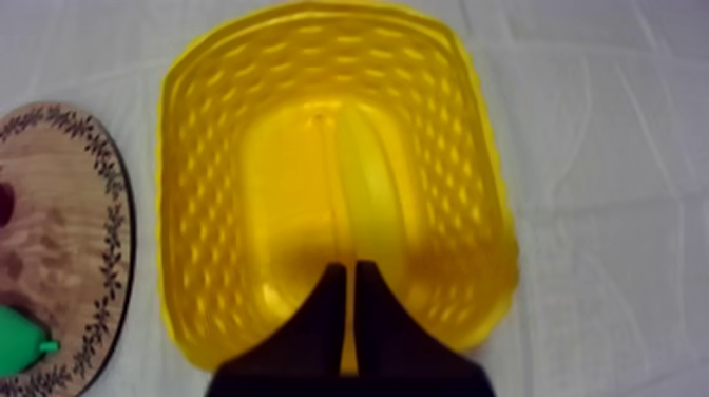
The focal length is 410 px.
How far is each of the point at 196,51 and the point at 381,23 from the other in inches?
4.61

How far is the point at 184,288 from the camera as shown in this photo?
203 millimetres

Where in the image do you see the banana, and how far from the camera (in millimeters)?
(366, 180), 307 millimeters

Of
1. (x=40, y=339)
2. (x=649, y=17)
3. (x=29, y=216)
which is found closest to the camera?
(x=40, y=339)

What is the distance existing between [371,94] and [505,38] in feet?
0.491

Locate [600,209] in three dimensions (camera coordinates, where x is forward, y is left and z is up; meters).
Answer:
(0.311, -0.201, -0.008)

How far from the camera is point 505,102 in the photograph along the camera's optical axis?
33.3cm

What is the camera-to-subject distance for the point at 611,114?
0.335 meters

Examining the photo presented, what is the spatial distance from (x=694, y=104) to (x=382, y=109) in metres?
0.362

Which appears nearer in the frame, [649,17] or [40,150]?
[40,150]

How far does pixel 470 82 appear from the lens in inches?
8.76

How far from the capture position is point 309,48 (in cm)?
27.0

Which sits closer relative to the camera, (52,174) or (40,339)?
(40,339)

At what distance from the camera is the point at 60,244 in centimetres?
28.7

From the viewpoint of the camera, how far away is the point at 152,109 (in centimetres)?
32.2

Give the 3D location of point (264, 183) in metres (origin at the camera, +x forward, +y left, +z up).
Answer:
(0.305, 0.078, 0.013)

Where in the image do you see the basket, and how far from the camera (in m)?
(206, 158), 0.254 m

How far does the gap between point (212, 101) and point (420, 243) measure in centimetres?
17.6

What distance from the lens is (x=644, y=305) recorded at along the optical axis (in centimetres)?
29.0
